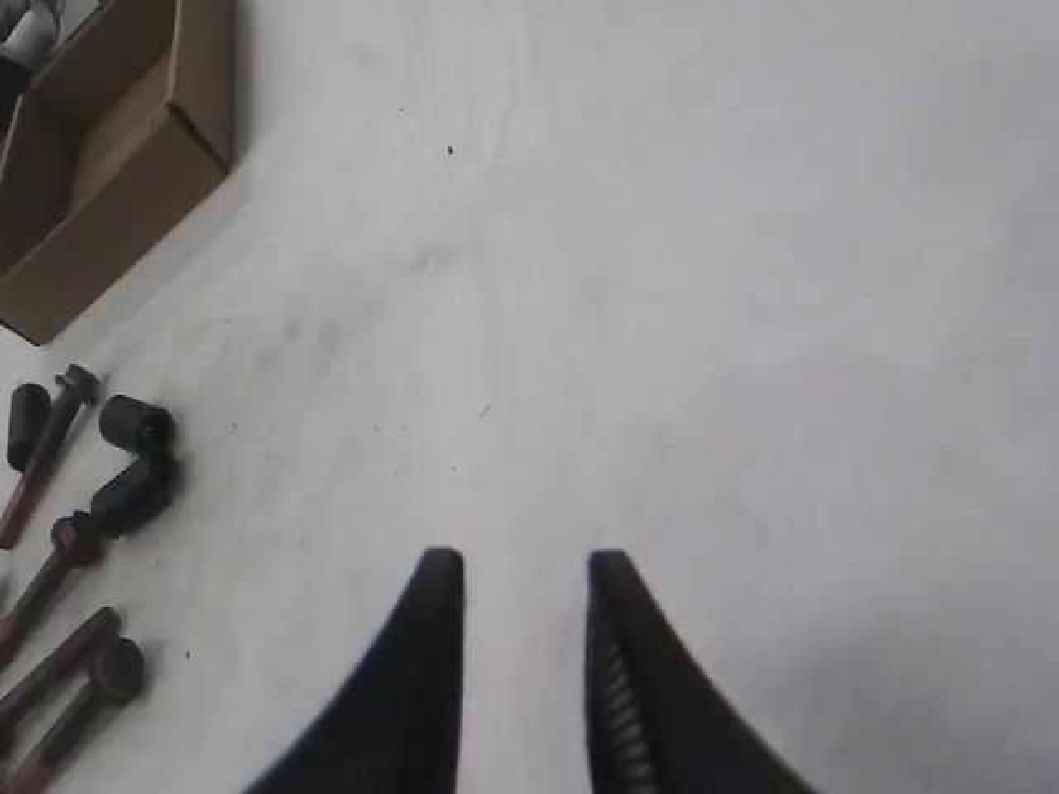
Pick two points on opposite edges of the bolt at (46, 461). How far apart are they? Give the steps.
Physical span: about 8.2 cm
Endpoints: (11, 549), (84, 369)
Span in pixels = sqrt((84 - 11)^2 + (549 - 369)^2) = 194 px
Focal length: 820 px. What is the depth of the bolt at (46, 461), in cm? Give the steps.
Distance = focal length * physical span / span in pixels = 820 * 8.2 / 194 = 34.7 cm
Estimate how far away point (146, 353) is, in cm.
35.4
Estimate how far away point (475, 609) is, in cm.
20.4
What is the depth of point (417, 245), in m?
0.281
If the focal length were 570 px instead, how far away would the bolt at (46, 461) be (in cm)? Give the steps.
Distance = focal length * physical span / span in pixels = 570 * 8.2 / 194 = 24.1 cm
